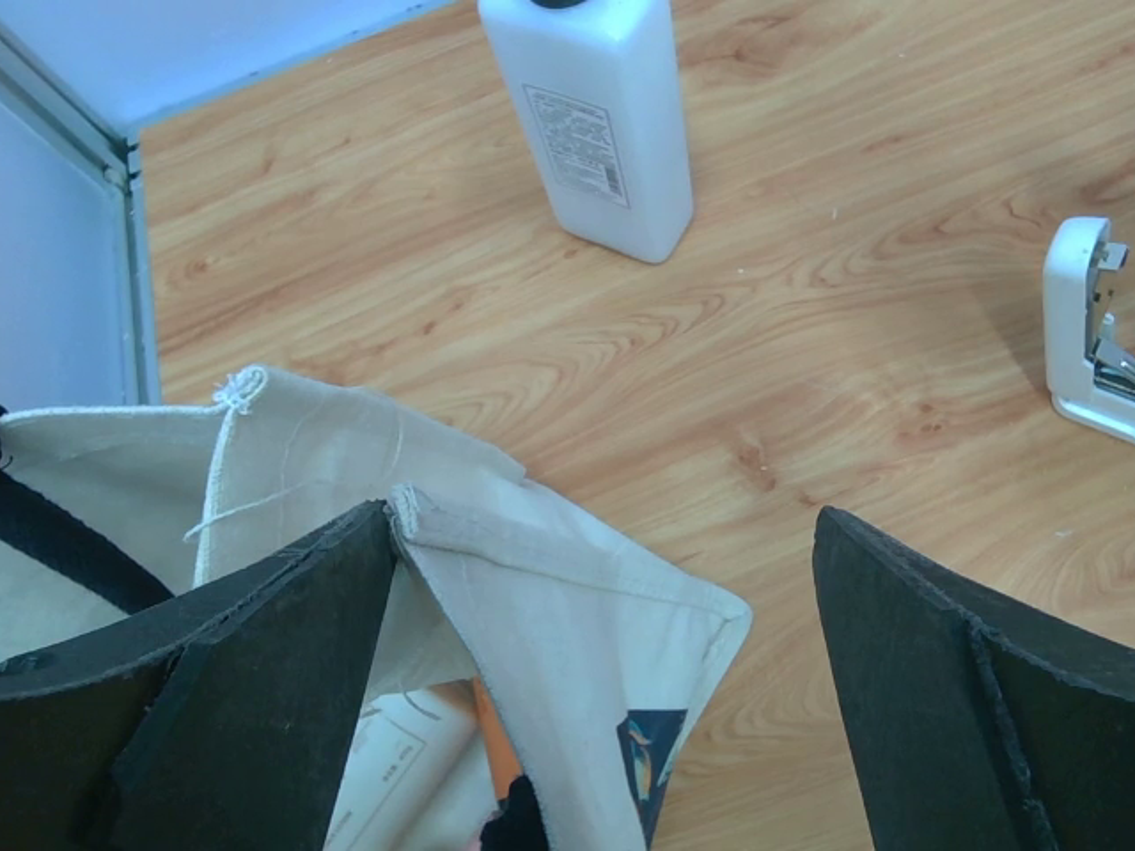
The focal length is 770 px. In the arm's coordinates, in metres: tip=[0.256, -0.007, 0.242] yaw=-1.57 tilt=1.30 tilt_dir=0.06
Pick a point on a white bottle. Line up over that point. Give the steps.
White bottle: at (586, 52)
Where the gripper would land: (699, 658)
Error right in the image ~ -0.025 m
Error up in the image ~ 0.224 m
Image right, in the arm's axes = (cos(yaw), sin(yaw)) = (cos(-1.57), sin(-1.57)) = (0.001, -1.000)
Image up, in the arm's axes = (-sin(yaw), cos(yaw)) = (1.000, 0.001)
Move = error right * image right + error up * image up = -0.025 * (0.001, -1.000) + 0.224 * (1.000, 0.001) = (0.224, 0.025) m
Target = tip + move = (0.256, -0.007) + (0.224, 0.025) = (0.480, 0.018) m
Length of the move = sqrt(0.224**2 + 0.025**2) = 0.225 m
Lined up before the move (within 0.02 m)? 0.225 >= 0.02, so no
